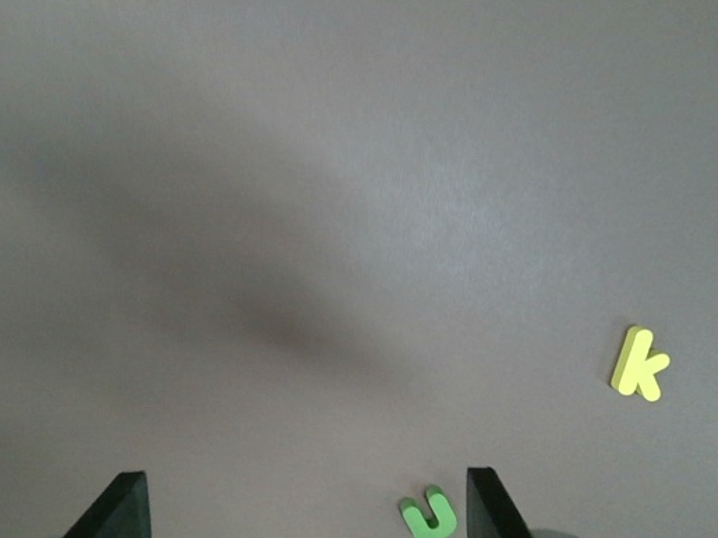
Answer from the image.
the spot at pixel (660, 262) z-depth (centimeters): 26
the loose green letter z-depth (centimeters): 27
